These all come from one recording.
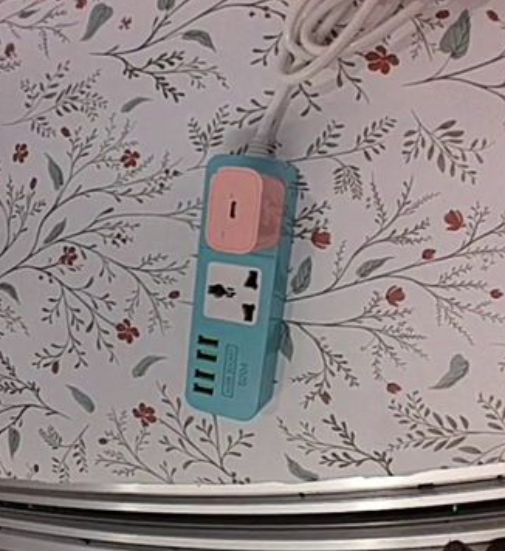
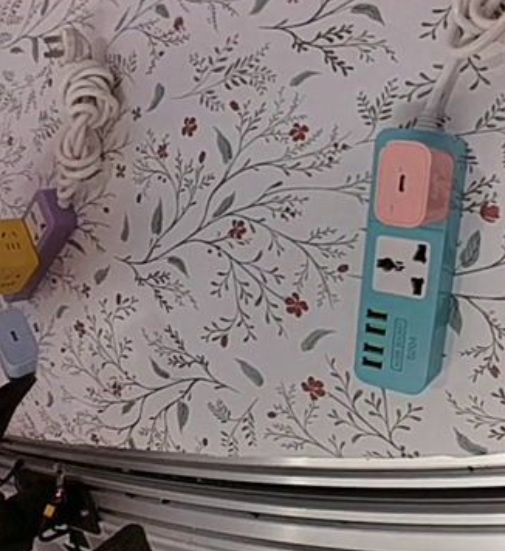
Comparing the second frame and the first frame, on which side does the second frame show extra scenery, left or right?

left

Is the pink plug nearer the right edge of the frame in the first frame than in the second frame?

no

